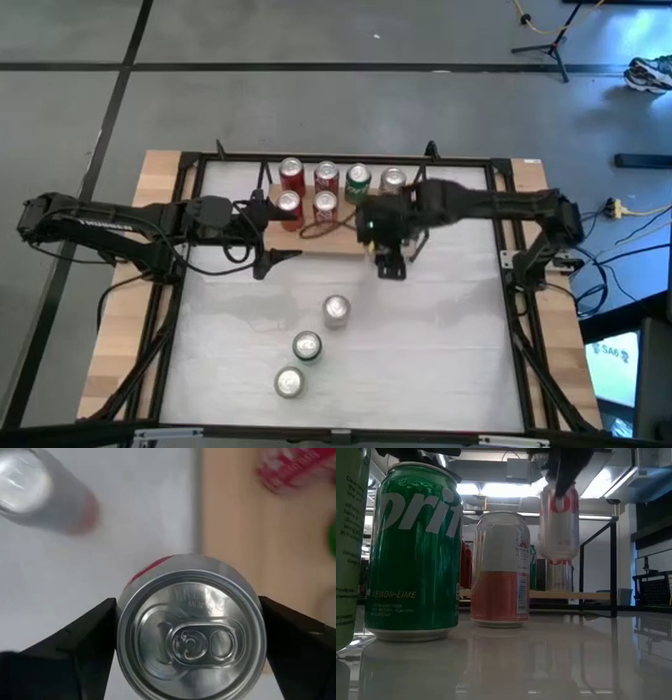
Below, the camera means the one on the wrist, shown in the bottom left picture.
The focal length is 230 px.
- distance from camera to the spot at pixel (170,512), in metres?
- 0.309 m.
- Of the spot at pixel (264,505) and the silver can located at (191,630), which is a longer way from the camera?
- The spot at pixel (264,505).
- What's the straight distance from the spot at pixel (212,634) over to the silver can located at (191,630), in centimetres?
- 0.9 cm.
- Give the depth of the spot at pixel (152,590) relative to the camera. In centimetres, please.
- 9.5 cm.
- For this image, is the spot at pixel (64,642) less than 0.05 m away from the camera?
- No.
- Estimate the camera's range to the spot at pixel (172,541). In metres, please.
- 0.311 m.
